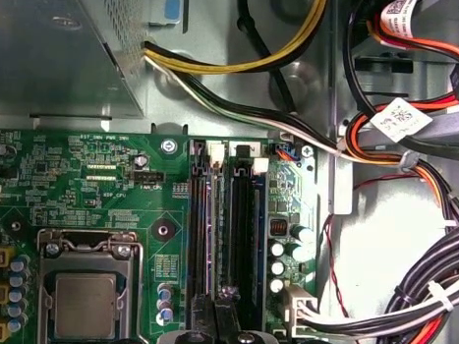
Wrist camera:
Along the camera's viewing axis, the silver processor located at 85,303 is 19 cm out.
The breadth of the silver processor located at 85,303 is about 3 cm.
